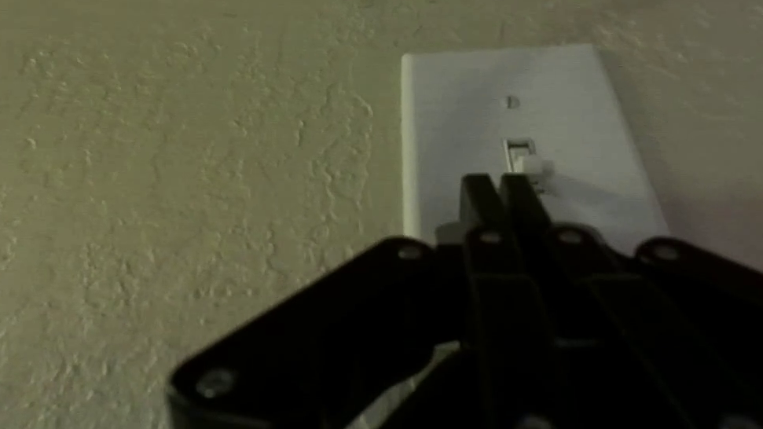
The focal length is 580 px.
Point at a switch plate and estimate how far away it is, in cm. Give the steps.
Position in the image: (490, 131)
Edges: (402, 149), (636, 147)
Apparent size = √((636 − 402)² + (149 − 147)²) = 234 px
Actual size ≈ 8.2 cm
Depth = focal length × actual size ÷ apparent size = 580 × 8.2 ÷ 234 = 20.3 cm
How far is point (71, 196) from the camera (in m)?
0.208
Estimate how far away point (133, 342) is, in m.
0.169
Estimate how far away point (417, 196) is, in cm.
19.3
